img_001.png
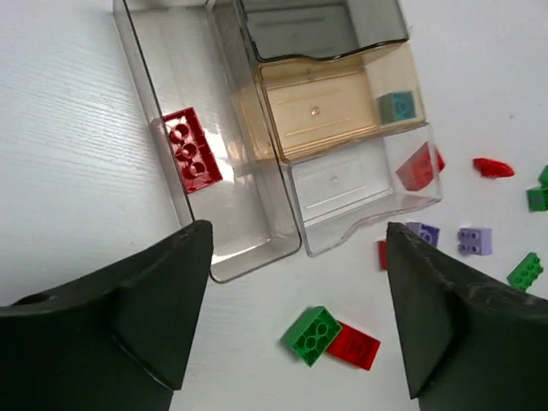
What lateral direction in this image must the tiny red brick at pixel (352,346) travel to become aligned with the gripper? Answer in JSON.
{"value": "left"}
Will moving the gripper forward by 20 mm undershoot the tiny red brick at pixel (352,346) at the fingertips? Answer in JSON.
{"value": true}
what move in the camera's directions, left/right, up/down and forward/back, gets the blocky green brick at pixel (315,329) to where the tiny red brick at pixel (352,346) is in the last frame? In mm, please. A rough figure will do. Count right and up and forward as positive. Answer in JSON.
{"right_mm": 38, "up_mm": -25, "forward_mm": 21}
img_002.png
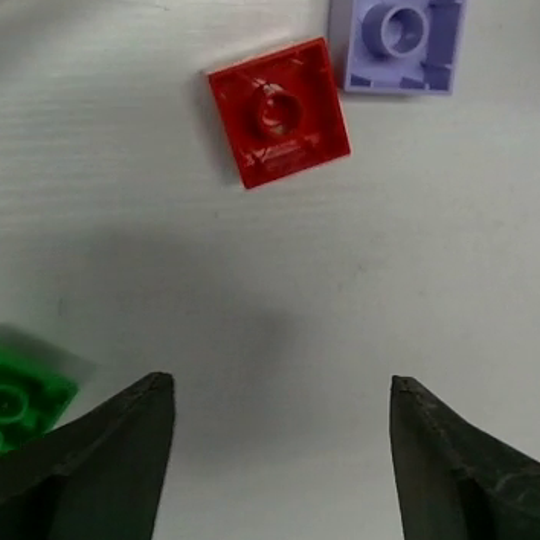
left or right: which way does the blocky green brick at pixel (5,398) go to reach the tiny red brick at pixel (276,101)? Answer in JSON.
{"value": "right"}
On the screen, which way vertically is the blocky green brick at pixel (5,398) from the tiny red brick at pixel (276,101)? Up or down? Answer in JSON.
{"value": "down"}
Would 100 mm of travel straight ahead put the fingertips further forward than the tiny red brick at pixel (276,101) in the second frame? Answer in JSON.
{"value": true}
